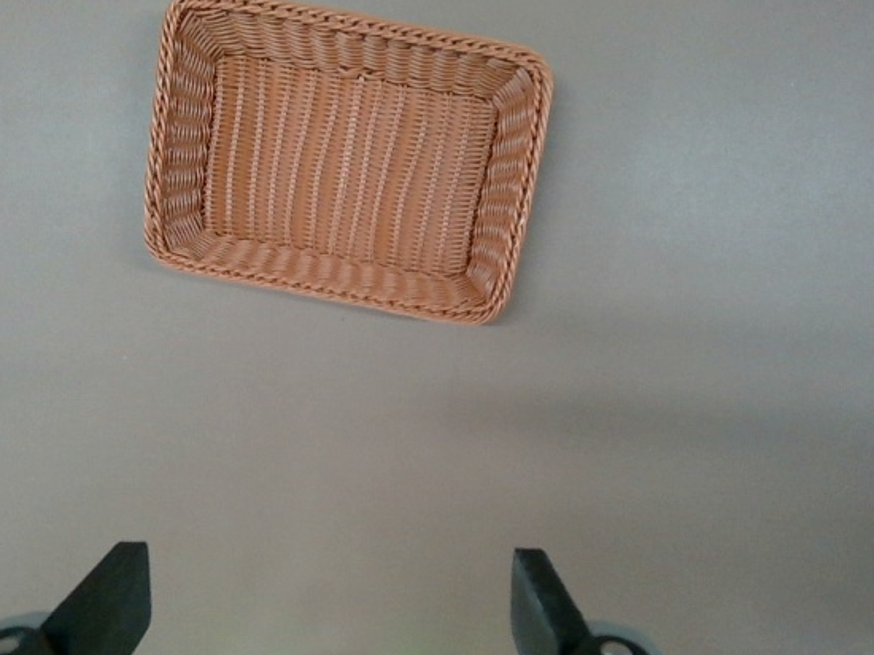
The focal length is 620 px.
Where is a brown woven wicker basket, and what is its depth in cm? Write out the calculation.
Location: (345, 158)
Edges: (153, 120), (531, 193)
Size in the image = √((531 − 153)² + (193 − 120)²) = 385 px
Actual size ≈ 34.0 cm
Distance = focal length × actual size / size in the image = 620 × 34.0 / 385 = 54.8 cm
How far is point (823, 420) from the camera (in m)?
0.64
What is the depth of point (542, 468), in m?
0.66
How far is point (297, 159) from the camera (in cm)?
60.1
